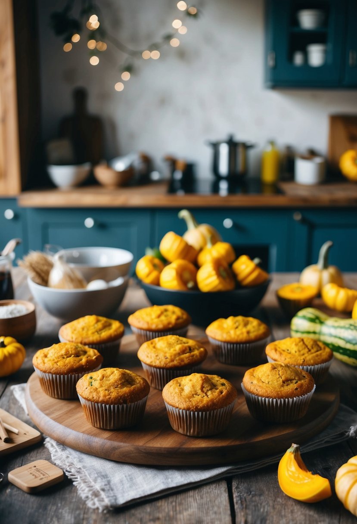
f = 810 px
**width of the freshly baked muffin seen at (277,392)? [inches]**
~2.8 inches

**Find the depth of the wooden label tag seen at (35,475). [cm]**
~75.7 centimetres

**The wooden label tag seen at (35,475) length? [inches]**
~2.0 inches

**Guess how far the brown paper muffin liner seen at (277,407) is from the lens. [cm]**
~82.6 centimetres

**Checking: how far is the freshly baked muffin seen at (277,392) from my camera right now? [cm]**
~82.4 centimetres

